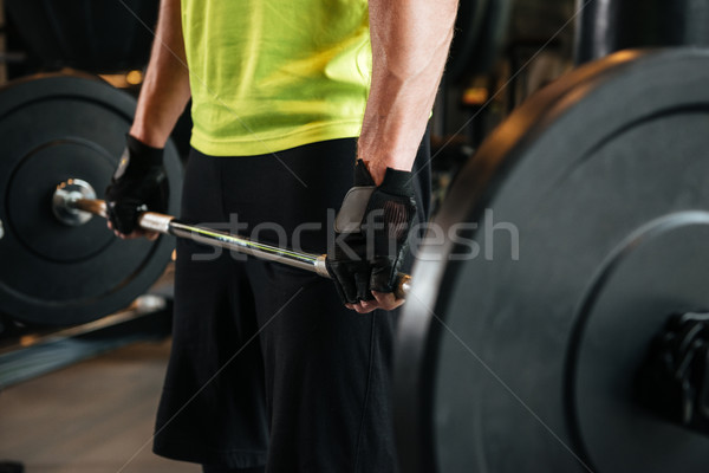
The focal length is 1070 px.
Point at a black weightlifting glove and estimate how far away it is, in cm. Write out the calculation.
Location: (371, 234)
Edge pixels: (351, 303), (390, 168)
Size in the image = sqrt((390 - 351)**2 + (303 - 168)**2) = 141 px
Actual size ~ 14.5 cm
Depth = focal length * actual size / size in the image = 1070 * 14.5 / 141 = 110.0 cm
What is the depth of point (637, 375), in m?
0.95
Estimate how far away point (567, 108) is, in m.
0.87
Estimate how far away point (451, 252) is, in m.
0.86
